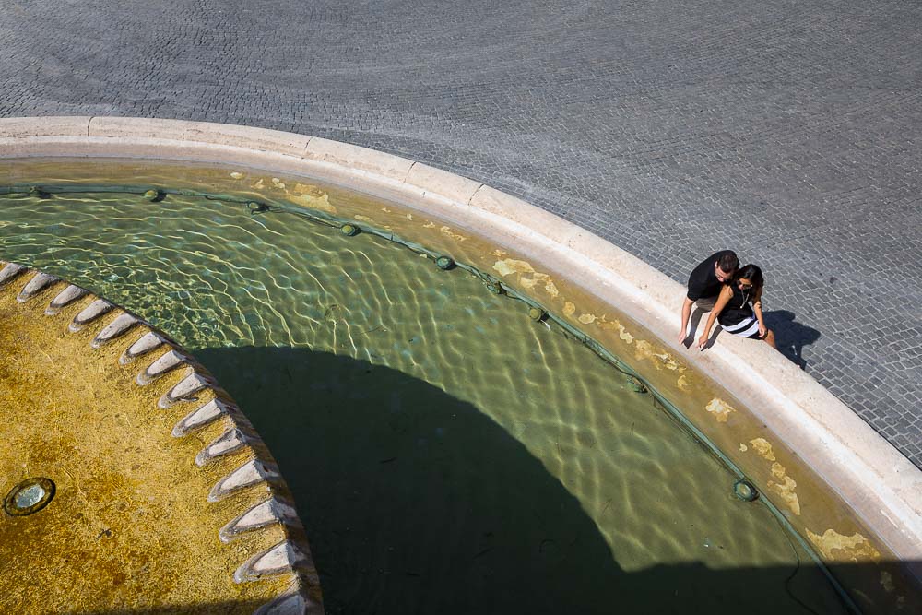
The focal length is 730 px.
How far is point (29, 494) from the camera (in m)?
3.854
